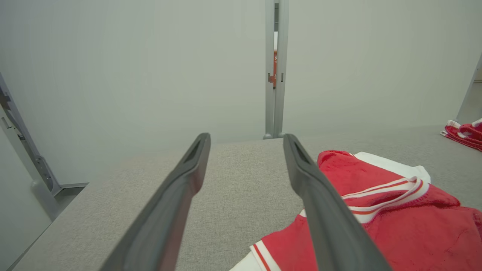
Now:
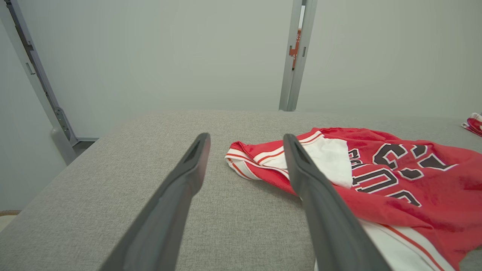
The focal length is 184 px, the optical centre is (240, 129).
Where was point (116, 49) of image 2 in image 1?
[97, 92]
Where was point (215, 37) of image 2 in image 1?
[195, 73]
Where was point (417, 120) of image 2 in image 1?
[397, 133]
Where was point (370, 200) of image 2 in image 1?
hidden
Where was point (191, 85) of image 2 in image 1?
[175, 119]
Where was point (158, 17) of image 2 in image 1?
[137, 59]
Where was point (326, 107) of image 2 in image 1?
[311, 126]
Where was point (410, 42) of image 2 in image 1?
[379, 58]
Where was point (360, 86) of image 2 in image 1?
[339, 102]
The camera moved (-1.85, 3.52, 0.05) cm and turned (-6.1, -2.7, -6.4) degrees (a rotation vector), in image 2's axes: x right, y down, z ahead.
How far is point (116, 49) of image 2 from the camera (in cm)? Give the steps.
In image 1: (97, 92)
Lens distortion: small
Corrected for the turn = (97, 92) rotated by (6.1, 2.7, 6.4) degrees = (112, 57)
Shift in y = 57 - 49 = 8 px, too small to triangulate
Estimated depth: about 66.7 cm
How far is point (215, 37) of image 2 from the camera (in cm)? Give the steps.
In image 1: (195, 73)
Lens distortion: small
Corrected for the turn = (195, 73) rotated by (6.1, 2.7, 6.4) degrees = (210, 47)
Shift in y = 47 - 37 = 10 px
Pixels from centre = 47 - 129 = -82 px
Depth = (focal length * move down - pixels from centre * move ahead) / shift = (184 * 3.52 - (-82) * 0.05) / 10 = (647.68 - (-4.1)) / 10 = 651.78 / 10 = 65.2 cm
